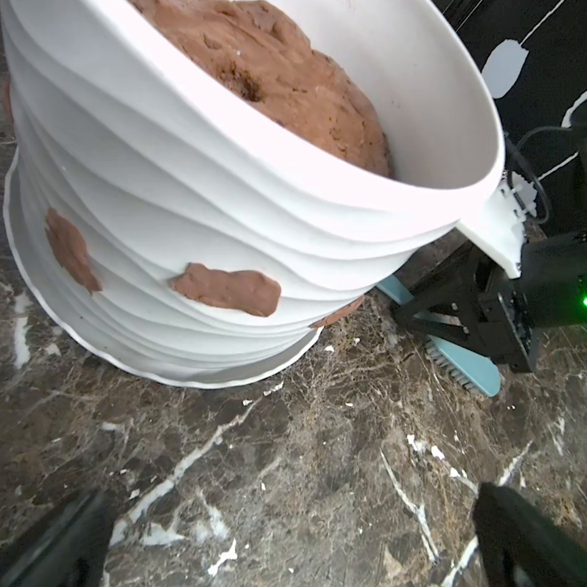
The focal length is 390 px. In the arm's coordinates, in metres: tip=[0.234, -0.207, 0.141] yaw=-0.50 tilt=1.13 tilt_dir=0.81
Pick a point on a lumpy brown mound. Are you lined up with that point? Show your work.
Lumpy brown mound: at (241, 40)
Where the gripper would land if lowered straight down: (166, 534)
Error right in the image: about -0.025 m (measured parallel to the ground, though from here the point appears right of the landing spot)
Error up in the image: about 0.205 m
Image right, in the arm's axes = (cos(yaw), sin(yaw)) = (cos(-0.50), sin(-0.50)) = (0.878, -0.479)
Image up, in the arm's axes = (-sin(yaw), cos(yaw)) = (0.479, 0.878)
Move = error right * image right + error up * image up = -0.025 * (0.878, -0.479) + 0.205 * (0.479, 0.878) = (0.076, 0.192) m
Goal = tip + move = (0.234, -0.207) + (0.076, 0.192) = (0.310, -0.015) m
Distance to move = sqrt(0.076^2 + 0.192^2) = 0.206 m
Lined up (within 0.02 m)? 0.206 >= 0.02, so no
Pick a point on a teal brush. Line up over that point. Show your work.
Teal brush: at (474, 371)
Where the gripper would land if lowered straight down: (166, 534)
Error right in the image: about 0.250 m
Error up in the image: about 0.122 m
Image right, in the arm's axes = (cos(yaw), sin(yaw)) = (cos(-0.50), sin(-0.50)) = (0.878, -0.479)
Image up, in the arm's axes = (-sin(yaw), cos(yaw)) = (0.479, 0.878)
Move = error right * image right + error up * image up = 0.250 * (0.878, -0.479) + 0.122 * (0.479, 0.878) = (0.278, -0.013) m
Goal = tip + move = (0.234, -0.207) + (0.278, -0.013) = (0.512, -0.220) m
Distance to move = sqrt(0.278^2 + (-0.013)^2) = 0.278 m
Lined up to begin with (within 0.02 m)? 0.278 >= 0.02, so no
